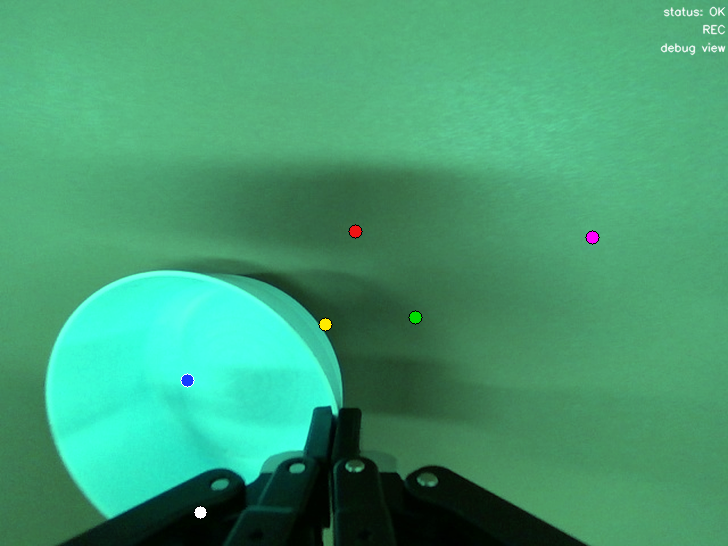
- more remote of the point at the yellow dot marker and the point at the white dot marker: The point at the yellow dot marker
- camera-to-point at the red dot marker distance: 18.8 centimetres
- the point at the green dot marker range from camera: 19.3 centimetres
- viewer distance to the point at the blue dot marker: 20.5 centimetres
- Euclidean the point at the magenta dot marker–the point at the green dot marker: 7.8 centimetres
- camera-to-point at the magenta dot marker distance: 17.4 centimetres
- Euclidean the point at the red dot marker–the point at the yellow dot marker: 4.5 centimetres
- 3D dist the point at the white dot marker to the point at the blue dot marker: 11.5 centimetres
